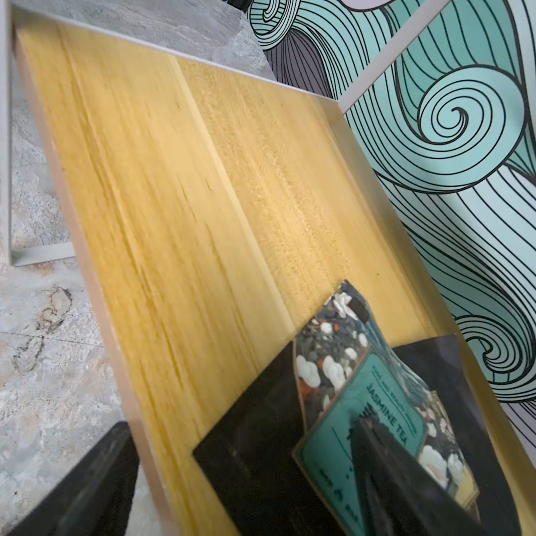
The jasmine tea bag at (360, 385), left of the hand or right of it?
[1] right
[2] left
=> 1
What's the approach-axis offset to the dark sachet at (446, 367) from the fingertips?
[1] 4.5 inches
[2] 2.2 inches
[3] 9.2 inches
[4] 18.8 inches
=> 2
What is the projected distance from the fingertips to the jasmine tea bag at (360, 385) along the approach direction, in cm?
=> 1.6 centimetres.
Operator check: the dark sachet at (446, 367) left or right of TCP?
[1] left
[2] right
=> 2
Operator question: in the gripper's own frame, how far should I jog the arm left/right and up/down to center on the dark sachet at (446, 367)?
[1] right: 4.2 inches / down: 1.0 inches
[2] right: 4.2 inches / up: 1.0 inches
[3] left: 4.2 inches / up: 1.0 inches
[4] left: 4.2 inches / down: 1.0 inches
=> 1
